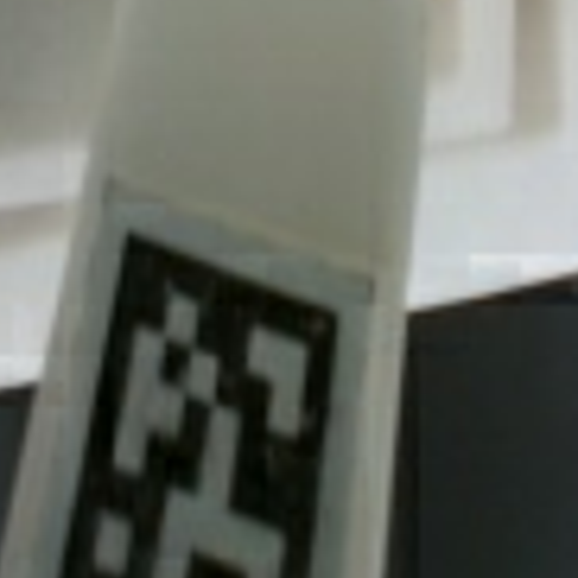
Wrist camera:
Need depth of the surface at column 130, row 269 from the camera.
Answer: 9.1 centimeters from the camera.
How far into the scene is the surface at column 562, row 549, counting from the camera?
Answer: 25.7 centimeters, roughly.
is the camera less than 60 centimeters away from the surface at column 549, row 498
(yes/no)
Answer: Yes.
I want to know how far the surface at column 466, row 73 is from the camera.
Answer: It's about 13.5 centimeters away.
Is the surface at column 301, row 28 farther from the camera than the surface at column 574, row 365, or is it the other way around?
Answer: The surface at column 574, row 365 is further away.
